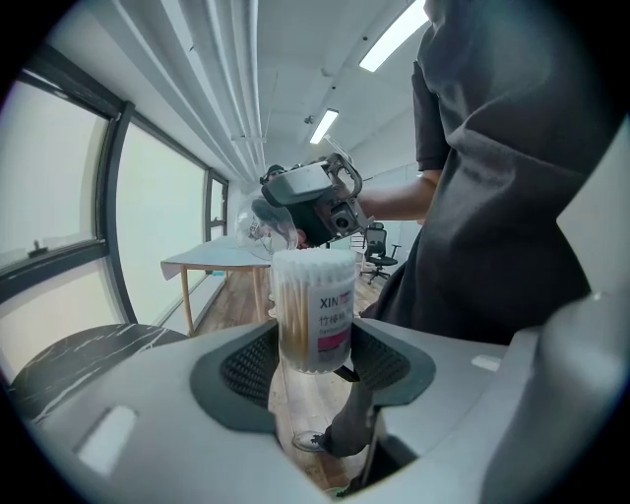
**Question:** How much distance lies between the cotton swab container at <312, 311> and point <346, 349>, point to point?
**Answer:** 4.1 cm.

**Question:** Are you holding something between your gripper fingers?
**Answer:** Yes, there is a container held between your gripper fingers.

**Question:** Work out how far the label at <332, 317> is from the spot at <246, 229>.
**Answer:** 10.5 cm.

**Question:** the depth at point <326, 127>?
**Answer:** 228.1 cm.

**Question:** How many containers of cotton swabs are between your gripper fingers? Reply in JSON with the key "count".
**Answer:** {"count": 1}

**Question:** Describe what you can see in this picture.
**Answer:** Your gripper is holding a clear container of cotton swabs in a bright room with large windows, while a person in dark clothes stands on the right holding a grey device, with a table and an office chair in the background.

